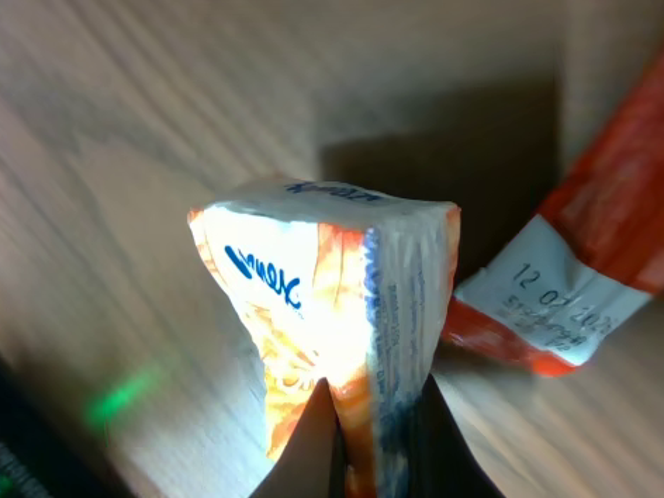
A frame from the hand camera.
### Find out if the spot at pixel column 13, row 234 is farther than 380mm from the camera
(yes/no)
no

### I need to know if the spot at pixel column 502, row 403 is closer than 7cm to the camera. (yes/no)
no

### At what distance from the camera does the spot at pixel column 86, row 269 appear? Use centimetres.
approx. 18.5cm

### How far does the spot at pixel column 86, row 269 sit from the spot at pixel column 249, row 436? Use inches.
approx. 3.6in

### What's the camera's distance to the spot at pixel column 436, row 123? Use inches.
approx. 3.9in

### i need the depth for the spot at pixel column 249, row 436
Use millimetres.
approx. 173mm

